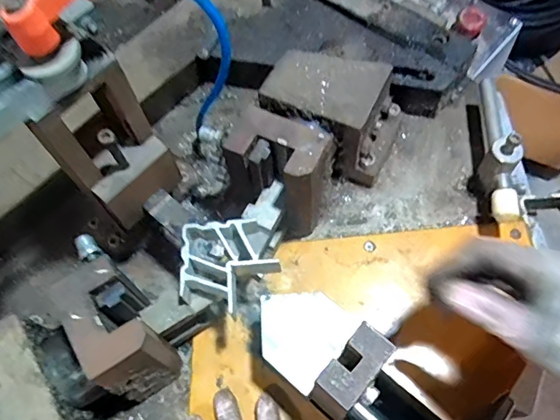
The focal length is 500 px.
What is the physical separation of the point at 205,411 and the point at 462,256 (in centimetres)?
25.9

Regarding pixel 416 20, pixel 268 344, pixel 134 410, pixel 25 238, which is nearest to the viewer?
pixel 268 344

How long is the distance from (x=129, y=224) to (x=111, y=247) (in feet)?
0.223

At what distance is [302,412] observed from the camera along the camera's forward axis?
1.446 feet

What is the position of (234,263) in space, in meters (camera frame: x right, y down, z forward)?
(-0.037, 0.044, 0.414)

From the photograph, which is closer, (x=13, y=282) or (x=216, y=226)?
(x=216, y=226)

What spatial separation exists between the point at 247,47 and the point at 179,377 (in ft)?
1.208

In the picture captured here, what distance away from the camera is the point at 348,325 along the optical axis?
1.339ft

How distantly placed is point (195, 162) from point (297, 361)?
0.268 meters

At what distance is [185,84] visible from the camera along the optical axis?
0.614 meters

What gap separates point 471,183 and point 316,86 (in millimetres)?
199

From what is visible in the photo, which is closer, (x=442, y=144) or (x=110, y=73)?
(x=110, y=73)

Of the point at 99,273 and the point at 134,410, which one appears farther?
the point at 134,410

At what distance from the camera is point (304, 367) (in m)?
0.392

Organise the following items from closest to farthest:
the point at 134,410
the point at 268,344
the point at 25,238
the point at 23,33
the point at 23,33, the point at 268,344, the point at 134,410, the point at 25,238

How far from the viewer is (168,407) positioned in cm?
45.3

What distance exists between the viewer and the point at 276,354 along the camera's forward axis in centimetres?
39.7

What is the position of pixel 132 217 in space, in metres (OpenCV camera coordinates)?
(-0.131, 0.007, 0.448)

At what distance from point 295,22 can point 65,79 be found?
336 mm

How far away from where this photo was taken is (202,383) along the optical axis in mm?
456

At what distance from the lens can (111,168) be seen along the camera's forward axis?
0.422 metres

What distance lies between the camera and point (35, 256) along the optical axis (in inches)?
20.69

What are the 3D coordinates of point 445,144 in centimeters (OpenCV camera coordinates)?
(18.4, -7.3, 55.9)
